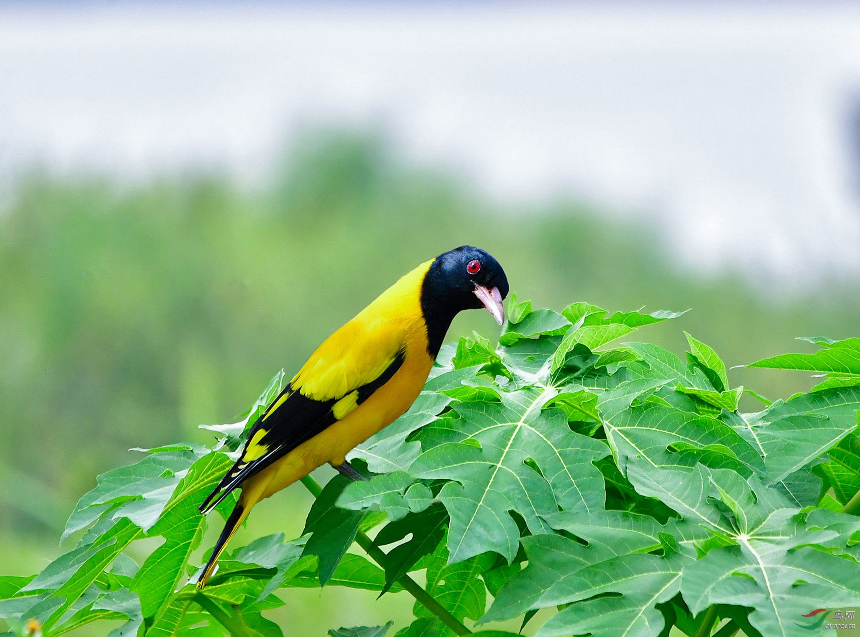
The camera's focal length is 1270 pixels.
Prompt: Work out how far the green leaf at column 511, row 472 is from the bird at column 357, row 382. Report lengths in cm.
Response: about 13.5 cm

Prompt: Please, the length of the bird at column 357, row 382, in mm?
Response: about 232 mm

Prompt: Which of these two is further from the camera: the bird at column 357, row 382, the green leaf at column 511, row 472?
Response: the bird

